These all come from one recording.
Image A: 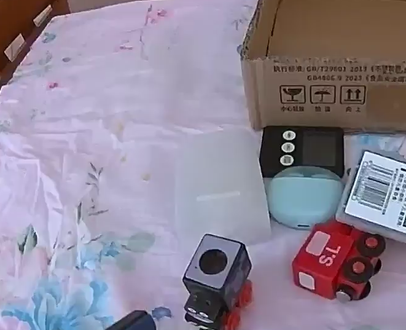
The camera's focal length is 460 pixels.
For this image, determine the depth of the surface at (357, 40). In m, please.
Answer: 0.457 meters
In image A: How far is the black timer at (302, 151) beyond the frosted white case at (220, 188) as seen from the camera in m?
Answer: 0.053 meters
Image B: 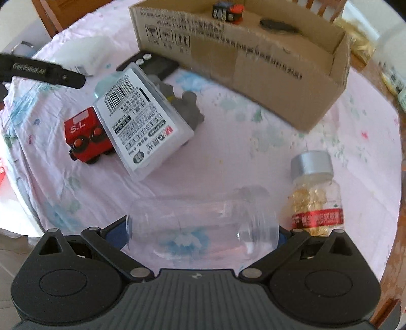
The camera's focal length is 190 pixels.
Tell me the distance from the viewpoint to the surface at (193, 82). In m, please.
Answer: 0.199 meters
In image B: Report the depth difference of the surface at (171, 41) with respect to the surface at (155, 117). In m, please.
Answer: 0.051 meters
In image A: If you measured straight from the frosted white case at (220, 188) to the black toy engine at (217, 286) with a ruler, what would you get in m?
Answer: 0.080 meters
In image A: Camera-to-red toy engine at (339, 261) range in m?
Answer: 0.270 meters
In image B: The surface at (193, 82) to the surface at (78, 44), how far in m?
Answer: 0.260 meters
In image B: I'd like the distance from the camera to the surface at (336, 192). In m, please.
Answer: 0.116 meters
